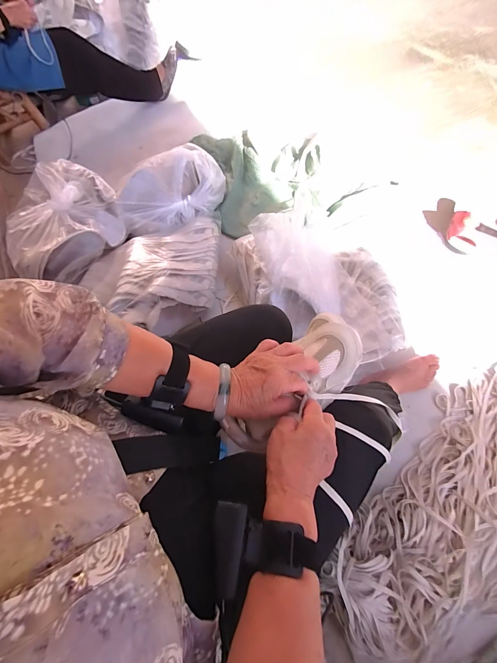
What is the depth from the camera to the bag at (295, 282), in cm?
78.5
